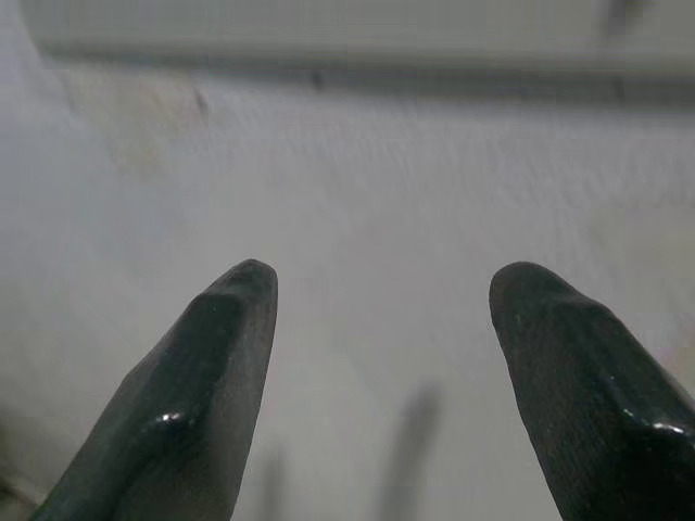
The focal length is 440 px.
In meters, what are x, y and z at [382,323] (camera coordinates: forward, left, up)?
(0.160, -0.013, -0.025)

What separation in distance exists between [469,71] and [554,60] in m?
0.018

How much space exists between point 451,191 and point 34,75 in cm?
16.4

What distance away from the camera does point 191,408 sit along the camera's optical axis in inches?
2.23

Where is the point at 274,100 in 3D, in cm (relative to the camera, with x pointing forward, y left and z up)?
(13.2, 2.2, 4.6)

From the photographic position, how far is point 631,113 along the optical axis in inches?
3.62

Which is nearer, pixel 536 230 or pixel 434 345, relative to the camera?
pixel 536 230

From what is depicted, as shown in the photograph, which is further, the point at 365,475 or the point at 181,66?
the point at 365,475

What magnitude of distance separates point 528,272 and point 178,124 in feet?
0.414

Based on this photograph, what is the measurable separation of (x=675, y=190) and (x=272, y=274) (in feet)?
0.300

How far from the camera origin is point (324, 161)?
136mm

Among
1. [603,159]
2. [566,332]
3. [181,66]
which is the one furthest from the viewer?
[181,66]

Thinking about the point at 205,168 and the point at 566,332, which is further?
the point at 205,168

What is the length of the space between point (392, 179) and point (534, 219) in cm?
4.0

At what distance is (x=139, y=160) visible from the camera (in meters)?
0.173

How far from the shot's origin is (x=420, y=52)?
0.338ft

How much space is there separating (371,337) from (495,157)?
8.3 cm

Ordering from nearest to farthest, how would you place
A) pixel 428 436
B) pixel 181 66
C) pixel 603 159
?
pixel 603 159
pixel 181 66
pixel 428 436

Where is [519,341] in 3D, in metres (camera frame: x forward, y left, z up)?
(0.087, -0.034, -0.017)

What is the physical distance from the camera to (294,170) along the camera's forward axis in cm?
14.4

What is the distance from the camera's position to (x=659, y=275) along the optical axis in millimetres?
107

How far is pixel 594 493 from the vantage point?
0.061 m

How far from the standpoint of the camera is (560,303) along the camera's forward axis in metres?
0.074
